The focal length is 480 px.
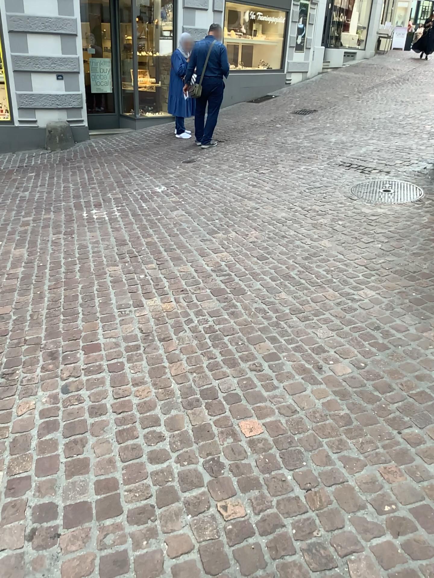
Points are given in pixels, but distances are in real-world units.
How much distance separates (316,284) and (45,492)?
6.84 ft

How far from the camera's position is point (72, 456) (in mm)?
1917

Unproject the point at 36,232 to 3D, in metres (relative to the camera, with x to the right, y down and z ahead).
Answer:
(-1.65, -0.46, 4.42)

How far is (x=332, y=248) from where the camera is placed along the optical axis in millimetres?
3750

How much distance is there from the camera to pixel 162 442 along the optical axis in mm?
1970

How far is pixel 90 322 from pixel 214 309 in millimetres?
747

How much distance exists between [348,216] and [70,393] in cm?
303

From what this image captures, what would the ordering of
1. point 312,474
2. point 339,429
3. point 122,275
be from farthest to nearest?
1. point 122,275
2. point 339,429
3. point 312,474

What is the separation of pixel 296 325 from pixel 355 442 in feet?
3.05

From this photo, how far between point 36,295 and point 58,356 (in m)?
0.85

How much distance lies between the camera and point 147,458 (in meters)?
1.89

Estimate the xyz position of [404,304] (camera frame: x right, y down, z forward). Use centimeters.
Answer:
(115, 13, 293)

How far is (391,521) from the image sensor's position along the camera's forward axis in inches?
63.2

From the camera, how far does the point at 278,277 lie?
3.32 metres

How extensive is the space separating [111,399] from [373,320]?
5.03 ft

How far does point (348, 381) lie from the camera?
7.48ft

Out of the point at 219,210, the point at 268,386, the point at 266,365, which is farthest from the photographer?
the point at 219,210

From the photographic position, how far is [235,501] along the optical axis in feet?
5.54

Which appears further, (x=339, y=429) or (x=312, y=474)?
(x=339, y=429)

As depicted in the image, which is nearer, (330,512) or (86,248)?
(330,512)

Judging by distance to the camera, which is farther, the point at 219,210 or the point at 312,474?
the point at 219,210

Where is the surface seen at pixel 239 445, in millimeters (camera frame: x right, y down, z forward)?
(94, 652, 1934)

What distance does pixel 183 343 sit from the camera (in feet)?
8.59
